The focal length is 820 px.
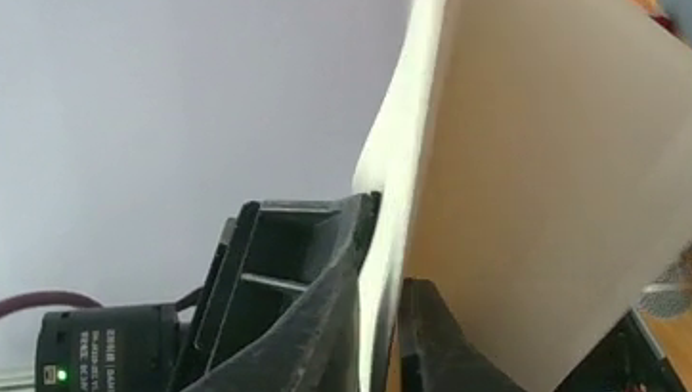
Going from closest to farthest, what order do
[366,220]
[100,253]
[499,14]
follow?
[499,14], [366,220], [100,253]

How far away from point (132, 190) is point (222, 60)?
19.0 centimetres

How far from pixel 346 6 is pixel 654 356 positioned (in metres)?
0.45

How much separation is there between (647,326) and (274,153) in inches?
17.51

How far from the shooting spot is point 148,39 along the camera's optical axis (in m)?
0.84

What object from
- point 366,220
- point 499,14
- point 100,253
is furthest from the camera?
point 100,253

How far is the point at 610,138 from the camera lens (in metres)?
0.15

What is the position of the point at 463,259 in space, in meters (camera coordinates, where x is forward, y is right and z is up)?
(0.159, 0.023, -0.012)

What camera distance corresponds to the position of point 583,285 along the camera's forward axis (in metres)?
0.16

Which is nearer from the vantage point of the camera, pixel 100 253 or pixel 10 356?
pixel 100 253

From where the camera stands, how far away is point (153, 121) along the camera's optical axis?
0.90m

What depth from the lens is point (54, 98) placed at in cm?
86.8

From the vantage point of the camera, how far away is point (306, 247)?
0.847 feet

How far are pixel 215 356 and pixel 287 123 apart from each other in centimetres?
66.9

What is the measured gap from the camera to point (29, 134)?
890 mm

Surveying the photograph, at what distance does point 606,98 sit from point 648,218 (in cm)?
2.6

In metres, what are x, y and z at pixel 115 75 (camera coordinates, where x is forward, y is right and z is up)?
(0.860, -0.234, 0.124)

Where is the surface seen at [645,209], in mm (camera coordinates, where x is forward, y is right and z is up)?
(156, 59, -3)

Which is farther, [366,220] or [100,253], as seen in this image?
[100,253]

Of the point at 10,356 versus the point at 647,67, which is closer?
the point at 647,67

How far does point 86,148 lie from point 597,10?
82.5 cm

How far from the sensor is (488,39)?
0.15m

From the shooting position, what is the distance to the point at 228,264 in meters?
0.27
